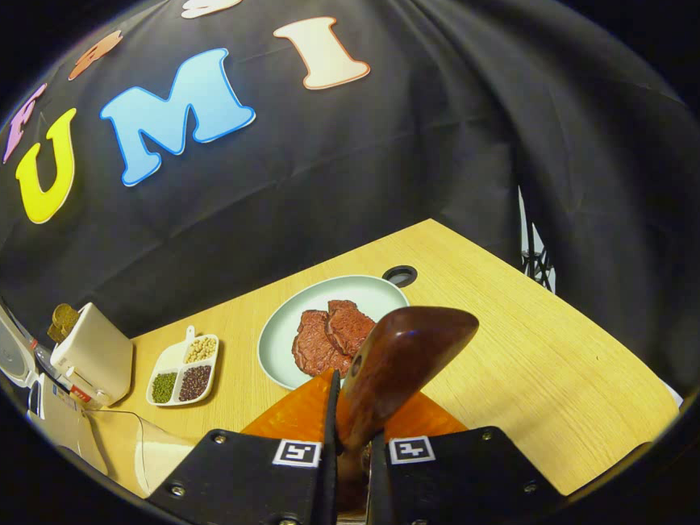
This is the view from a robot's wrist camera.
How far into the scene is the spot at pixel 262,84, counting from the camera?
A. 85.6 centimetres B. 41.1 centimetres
B
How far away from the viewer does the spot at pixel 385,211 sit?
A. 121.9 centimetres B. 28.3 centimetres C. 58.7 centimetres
C
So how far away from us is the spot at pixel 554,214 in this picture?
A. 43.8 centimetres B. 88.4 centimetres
A
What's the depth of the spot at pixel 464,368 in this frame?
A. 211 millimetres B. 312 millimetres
A
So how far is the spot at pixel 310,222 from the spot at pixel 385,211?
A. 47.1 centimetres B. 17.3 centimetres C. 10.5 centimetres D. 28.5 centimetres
B
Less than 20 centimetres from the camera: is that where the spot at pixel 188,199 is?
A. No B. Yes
A
